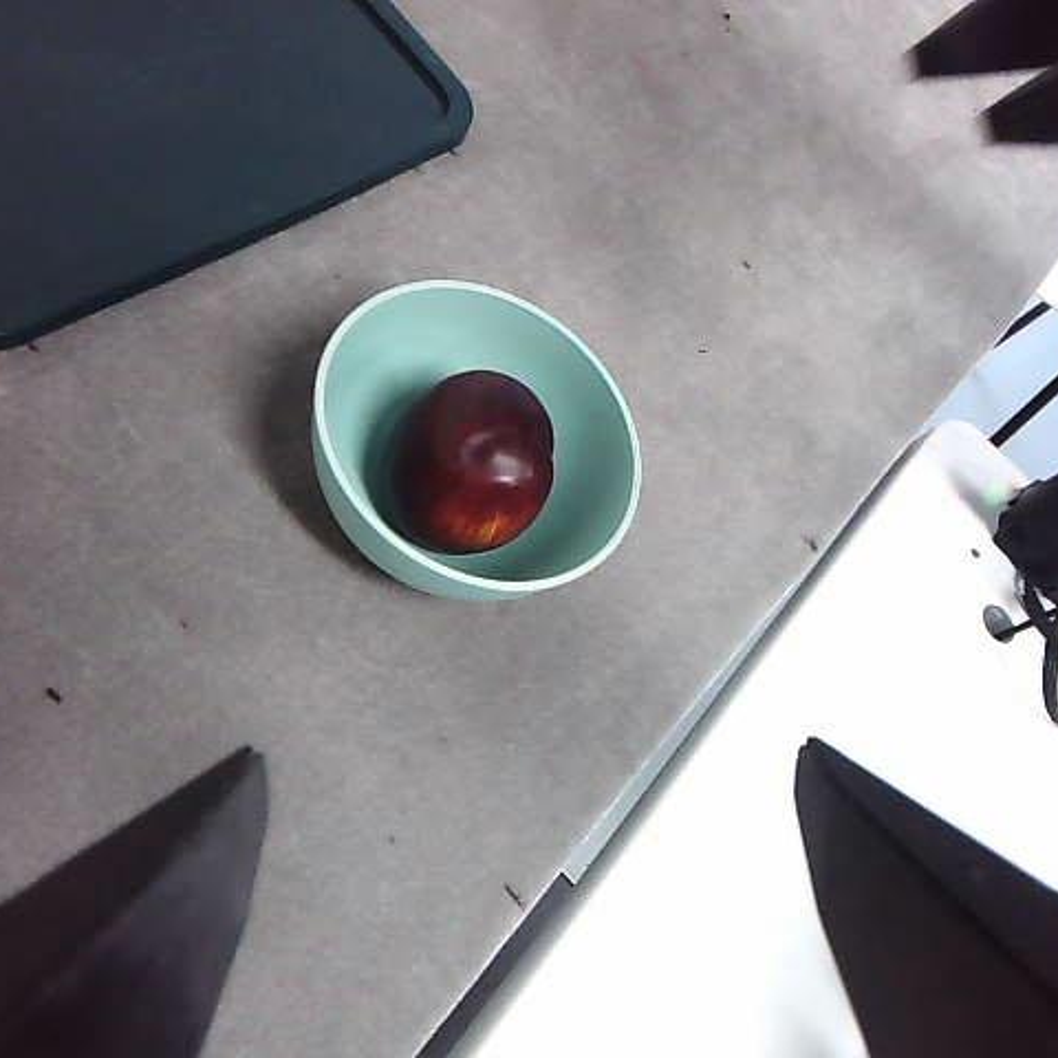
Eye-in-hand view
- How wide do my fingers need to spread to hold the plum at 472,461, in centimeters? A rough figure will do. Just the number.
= 5
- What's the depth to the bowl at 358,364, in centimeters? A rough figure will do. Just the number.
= 36
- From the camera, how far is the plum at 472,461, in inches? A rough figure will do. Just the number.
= 13
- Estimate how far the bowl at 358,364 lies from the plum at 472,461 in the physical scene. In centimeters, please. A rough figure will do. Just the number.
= 6
